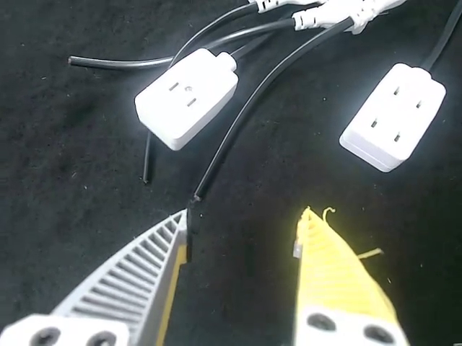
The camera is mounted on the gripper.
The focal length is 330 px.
Give three numbers, x, y, z, in cm: the position of the single-outlet socket relative to the camera, with axes x right, y down, z forward.
Answer:
-1.8, -3.5, 16.2
